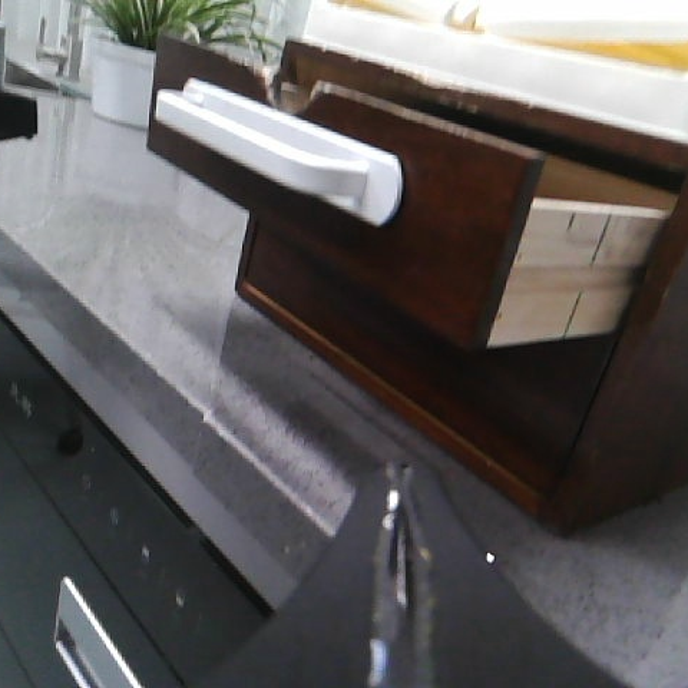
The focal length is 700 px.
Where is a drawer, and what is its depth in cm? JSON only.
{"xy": [500, 232], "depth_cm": 26.2}
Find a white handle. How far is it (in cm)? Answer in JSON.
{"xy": [287, 149], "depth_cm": 30.3}
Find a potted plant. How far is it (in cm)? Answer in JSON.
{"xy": [125, 53], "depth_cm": 123.1}
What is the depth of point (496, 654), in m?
0.066
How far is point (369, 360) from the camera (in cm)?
47.2
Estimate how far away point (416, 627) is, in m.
0.086
